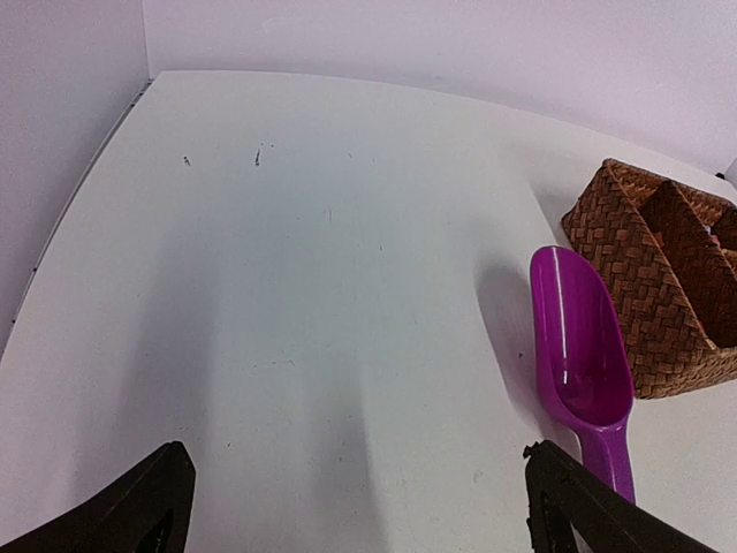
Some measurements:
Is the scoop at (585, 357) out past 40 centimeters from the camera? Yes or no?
No
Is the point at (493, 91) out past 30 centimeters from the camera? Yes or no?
Yes
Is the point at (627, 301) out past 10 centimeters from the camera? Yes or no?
Yes
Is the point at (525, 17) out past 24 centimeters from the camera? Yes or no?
Yes
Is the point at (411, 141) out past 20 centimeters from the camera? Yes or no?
Yes
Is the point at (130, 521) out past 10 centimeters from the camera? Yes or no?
No
